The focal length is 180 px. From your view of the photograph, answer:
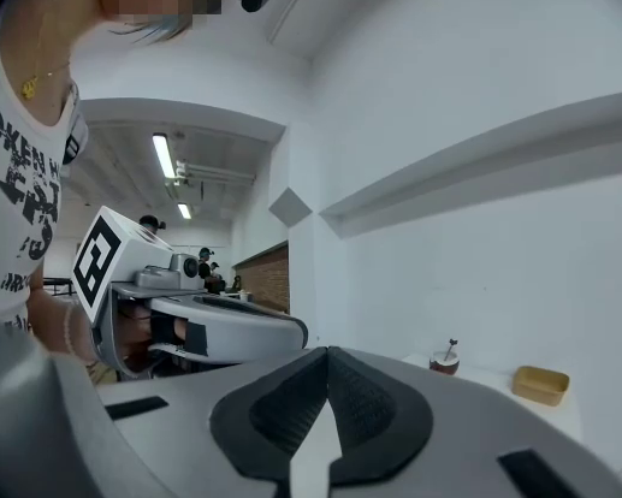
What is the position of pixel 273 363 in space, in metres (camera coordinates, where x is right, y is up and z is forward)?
(-0.020, -0.057, 0.081)

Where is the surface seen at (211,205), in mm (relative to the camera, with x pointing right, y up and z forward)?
(-2932, 1290, 4973)

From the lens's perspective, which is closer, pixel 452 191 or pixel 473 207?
pixel 473 207

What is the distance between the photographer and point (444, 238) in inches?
23.00

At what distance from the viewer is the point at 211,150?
2.836m

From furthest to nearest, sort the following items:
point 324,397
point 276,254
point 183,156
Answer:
point 183,156 → point 276,254 → point 324,397

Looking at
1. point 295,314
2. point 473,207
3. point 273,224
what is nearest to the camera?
point 473,207

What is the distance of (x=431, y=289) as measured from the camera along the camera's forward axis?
2.032 ft

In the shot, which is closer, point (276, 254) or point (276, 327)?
point (276, 327)

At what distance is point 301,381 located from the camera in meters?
0.078

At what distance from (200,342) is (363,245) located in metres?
0.965

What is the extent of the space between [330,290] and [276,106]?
141.1 centimetres

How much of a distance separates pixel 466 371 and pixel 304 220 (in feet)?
3.831

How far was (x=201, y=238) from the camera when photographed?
5529 millimetres

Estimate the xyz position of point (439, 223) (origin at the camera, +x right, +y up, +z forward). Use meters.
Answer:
(0.498, 0.106, 0.602)

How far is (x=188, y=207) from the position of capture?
485.3cm

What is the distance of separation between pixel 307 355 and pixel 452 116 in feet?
2.458

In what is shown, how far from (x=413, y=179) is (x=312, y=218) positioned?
63.1cm

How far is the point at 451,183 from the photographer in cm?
55.4

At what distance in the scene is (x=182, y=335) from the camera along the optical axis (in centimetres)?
9.2

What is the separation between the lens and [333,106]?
40.01 inches

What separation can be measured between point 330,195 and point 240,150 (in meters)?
2.770

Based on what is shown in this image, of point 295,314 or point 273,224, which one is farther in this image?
point 273,224
